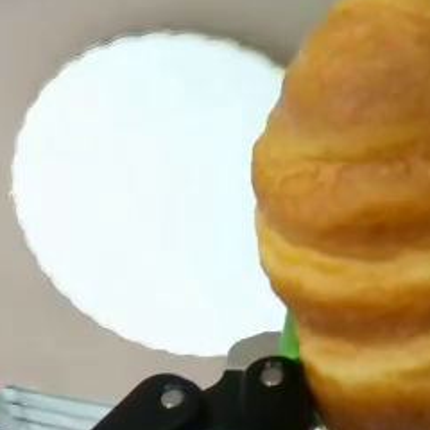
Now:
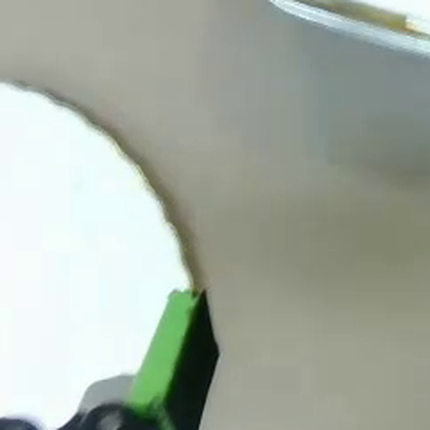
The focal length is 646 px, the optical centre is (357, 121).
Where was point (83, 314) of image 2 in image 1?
hidden
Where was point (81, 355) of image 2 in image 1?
hidden
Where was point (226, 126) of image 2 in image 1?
hidden
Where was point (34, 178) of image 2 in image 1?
[199, 100]
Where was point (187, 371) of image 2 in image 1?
on the gripper
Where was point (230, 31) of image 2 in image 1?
out of view
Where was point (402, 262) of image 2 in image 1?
out of view
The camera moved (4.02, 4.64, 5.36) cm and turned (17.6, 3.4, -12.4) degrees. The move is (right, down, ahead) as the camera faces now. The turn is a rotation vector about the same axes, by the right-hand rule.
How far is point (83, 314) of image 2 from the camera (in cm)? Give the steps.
Same point in image 1: hidden, so can't triangulate
Estimated depth ≈ 29.4 cm
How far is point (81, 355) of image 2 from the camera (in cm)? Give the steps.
Same point in image 1: hidden, so can't triangulate
Estimated depth ≈ 29.6 cm
